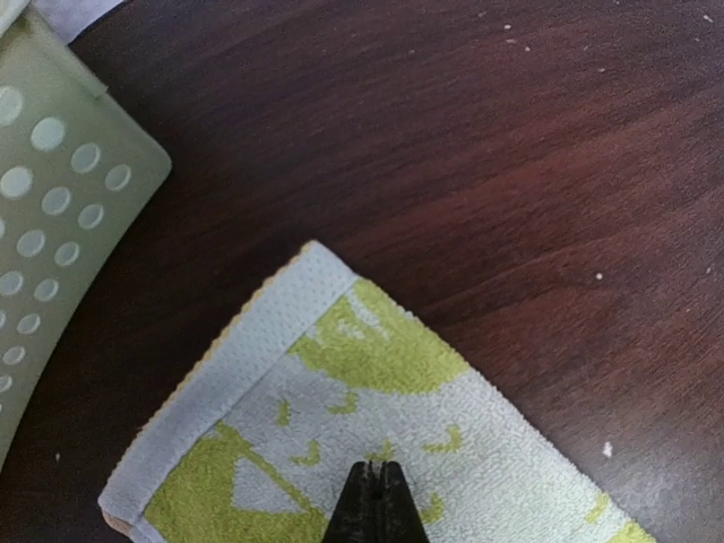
dist the spot at pixel (x=500, y=265) to the spot at pixel (x=172, y=268) (centimeters)? Use a full sentence.
As the crow flies, the spot at pixel (x=500, y=265) to the spot at pixel (x=172, y=268) is 10.2 cm.
Estimate the distance between the camera and the spot at pixel (x=438, y=463). Report lengths in centimeters. Use a full sentence.
The spot at pixel (x=438, y=463) is at a depth of 9.1 cm.
From the camera's point of view, which is nearer: the spot at pixel (x=55, y=160) or the spot at pixel (x=172, y=268)? Use a full sentence.
Checking the spot at pixel (x=55, y=160) against the spot at pixel (x=172, y=268), the one with less depth is the spot at pixel (x=55, y=160).
So how far away from us is the spot at pixel (x=320, y=451) in this picture (centimeters)? Use a full sentence.
The estimated depth of the spot at pixel (x=320, y=451) from the camera is 9.3 cm.
Next, the distance between the spot at pixel (x=55, y=160) and the spot at pixel (x=289, y=505). Report lengths in centimeters. Use a full sentence.
The spot at pixel (x=55, y=160) and the spot at pixel (x=289, y=505) are 11.2 cm apart.
